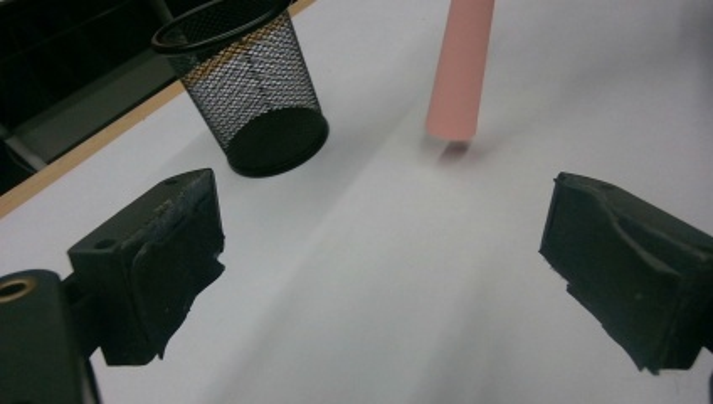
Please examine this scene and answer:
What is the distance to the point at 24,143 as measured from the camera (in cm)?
127.7

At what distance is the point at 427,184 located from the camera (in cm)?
22.1

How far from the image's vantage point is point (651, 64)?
25.4cm

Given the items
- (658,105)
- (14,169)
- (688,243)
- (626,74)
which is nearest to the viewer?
(688,243)

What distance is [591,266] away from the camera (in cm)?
7.8

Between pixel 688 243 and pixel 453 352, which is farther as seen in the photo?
pixel 453 352

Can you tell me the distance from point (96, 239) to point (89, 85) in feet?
5.960

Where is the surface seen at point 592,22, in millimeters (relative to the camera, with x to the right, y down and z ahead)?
(205, -156, 314)

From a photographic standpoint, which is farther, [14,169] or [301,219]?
[14,169]

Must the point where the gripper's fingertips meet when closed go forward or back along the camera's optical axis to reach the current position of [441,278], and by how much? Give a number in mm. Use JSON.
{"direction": "forward", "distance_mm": 67}

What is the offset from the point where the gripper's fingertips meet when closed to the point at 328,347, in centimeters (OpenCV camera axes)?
(-1.7, 7.0, 5.5)

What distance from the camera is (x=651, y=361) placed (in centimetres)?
6.5

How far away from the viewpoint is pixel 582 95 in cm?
24.8

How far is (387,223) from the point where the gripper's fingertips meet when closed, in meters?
0.101

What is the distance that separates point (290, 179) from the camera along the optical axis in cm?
25.5

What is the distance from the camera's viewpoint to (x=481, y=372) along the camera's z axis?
0.141 meters

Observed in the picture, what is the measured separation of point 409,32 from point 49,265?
1.218ft

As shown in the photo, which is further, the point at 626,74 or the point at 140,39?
the point at 140,39

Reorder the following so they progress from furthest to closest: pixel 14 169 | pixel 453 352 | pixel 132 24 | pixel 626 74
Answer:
pixel 132 24, pixel 14 169, pixel 626 74, pixel 453 352

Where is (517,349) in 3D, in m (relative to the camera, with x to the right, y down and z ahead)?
(0.064, 0.058, 0.144)

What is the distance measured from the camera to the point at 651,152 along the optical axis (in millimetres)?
199

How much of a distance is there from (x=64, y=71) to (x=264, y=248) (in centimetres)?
168.6

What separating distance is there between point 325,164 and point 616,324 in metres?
0.206

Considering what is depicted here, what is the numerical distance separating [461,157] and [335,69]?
187 mm

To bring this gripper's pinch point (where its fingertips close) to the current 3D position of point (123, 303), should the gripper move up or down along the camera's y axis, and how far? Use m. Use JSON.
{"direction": "down", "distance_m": 0.022}

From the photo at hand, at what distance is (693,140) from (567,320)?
0.138m

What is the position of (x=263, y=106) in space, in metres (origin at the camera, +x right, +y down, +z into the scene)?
(-0.061, -0.062, 0.237)
